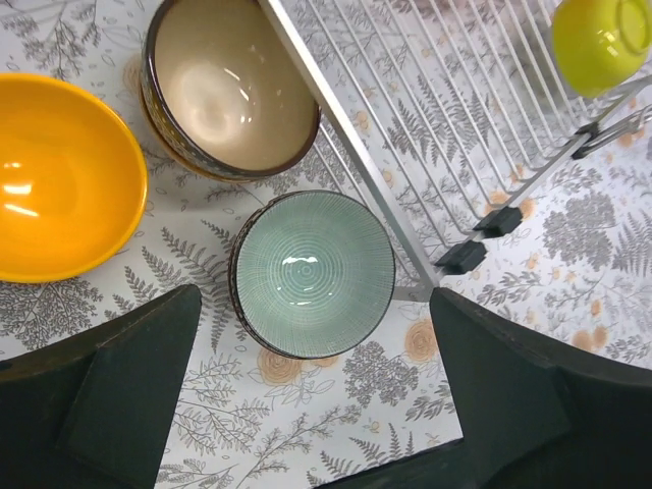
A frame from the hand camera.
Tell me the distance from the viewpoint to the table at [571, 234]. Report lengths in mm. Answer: It's about 497mm away.
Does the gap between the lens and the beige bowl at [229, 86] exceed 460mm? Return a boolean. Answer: false
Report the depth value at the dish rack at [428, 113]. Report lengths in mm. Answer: It's 402mm away.
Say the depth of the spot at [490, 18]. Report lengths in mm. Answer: Looks like 444mm.
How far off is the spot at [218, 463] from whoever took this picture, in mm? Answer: 306mm, roughly.
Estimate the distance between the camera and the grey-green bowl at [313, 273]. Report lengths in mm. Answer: That's 292mm.
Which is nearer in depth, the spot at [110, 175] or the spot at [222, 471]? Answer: the spot at [110, 175]
